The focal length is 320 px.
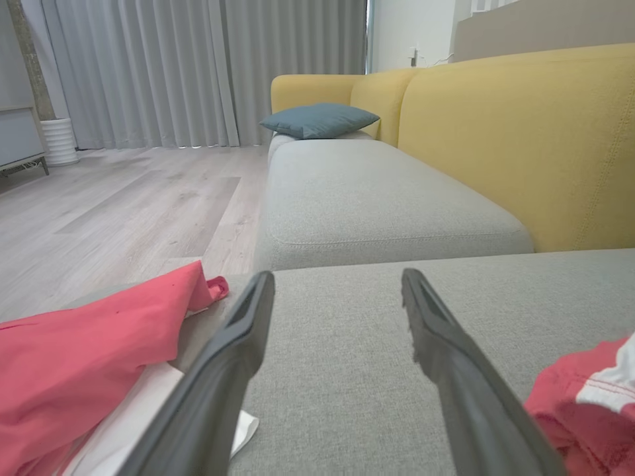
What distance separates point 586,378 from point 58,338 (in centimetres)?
33.2

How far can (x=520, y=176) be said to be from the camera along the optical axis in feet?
2.346

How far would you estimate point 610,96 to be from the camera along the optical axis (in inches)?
20.29

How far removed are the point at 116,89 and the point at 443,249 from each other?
12.532 feet

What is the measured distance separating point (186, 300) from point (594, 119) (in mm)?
704

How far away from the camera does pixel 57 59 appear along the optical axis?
315.1cm

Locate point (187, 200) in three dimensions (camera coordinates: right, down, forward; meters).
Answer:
(-0.739, -0.212, 1.896)

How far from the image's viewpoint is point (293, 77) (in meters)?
2.710

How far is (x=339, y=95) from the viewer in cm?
265.8

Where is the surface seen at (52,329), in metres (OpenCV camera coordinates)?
(-0.196, 0.068, 0.241)

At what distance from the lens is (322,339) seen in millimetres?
288

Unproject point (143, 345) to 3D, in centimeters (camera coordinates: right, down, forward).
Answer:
(-12.7, 7.9, 23.7)

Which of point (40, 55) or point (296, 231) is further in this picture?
point (40, 55)

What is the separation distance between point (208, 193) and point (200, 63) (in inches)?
77.90

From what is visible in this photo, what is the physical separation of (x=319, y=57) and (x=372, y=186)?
122.39 inches

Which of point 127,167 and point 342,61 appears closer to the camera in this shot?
point 127,167

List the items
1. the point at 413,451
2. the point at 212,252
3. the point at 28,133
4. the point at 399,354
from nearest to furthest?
the point at 413,451 < the point at 399,354 < the point at 212,252 < the point at 28,133

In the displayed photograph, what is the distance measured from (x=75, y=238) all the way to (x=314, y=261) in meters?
1.349

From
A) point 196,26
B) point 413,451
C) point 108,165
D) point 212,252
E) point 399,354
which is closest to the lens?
point 413,451

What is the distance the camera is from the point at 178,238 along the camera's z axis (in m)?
1.417

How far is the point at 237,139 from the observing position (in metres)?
3.573

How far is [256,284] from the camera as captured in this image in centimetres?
9.7

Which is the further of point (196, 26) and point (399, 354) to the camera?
point (196, 26)
